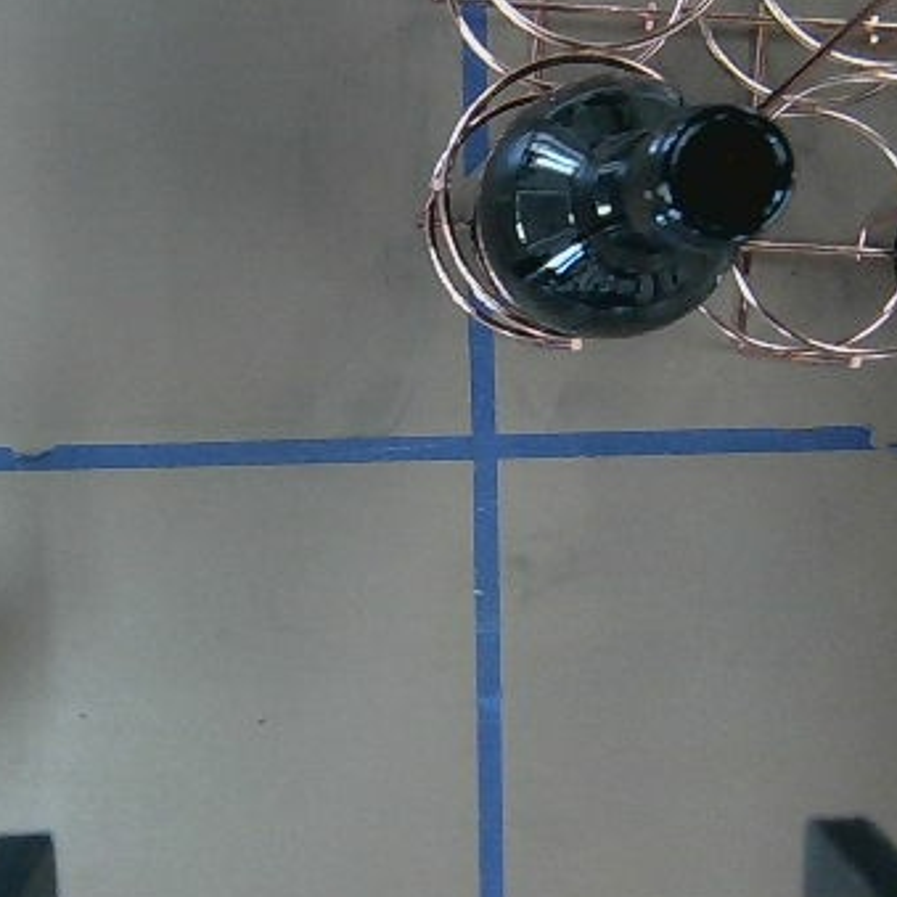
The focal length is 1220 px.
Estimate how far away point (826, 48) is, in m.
0.46
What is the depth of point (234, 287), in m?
0.49
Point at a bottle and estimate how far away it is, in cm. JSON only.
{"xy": [623, 197], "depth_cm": 26.8}
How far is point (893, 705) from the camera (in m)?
0.49
